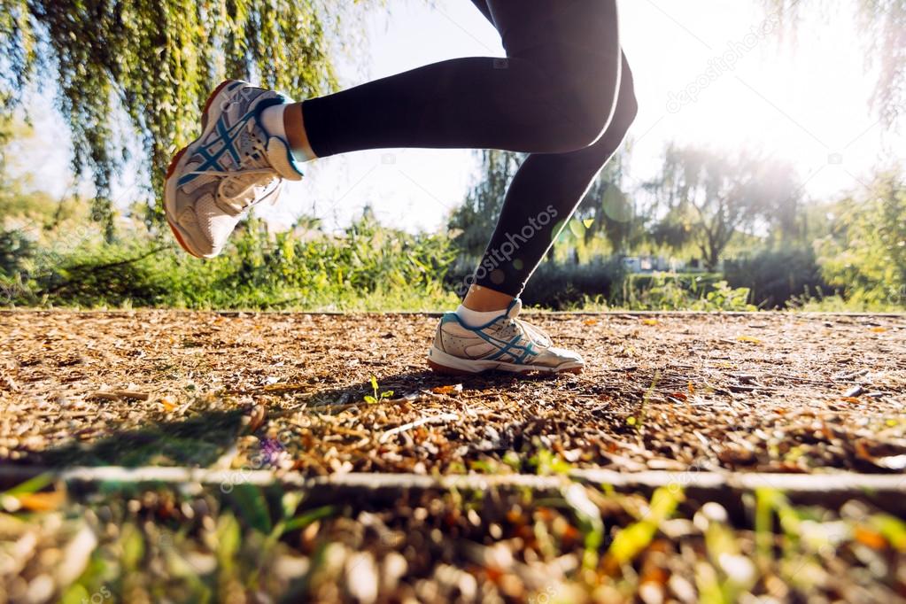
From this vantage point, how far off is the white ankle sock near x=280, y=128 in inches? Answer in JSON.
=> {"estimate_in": 32.1}
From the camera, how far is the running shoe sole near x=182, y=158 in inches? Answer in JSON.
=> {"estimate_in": 35.2}
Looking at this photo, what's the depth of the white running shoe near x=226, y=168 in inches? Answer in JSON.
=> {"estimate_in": 33.9}
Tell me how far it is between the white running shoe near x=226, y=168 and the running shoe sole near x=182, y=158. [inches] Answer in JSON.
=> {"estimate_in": 3.5}
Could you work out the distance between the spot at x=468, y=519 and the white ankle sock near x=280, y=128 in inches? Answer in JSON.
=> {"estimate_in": 22.8}
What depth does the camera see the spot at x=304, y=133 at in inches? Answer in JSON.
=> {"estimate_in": 31.6}
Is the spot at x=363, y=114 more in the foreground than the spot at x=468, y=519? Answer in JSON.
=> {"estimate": false}
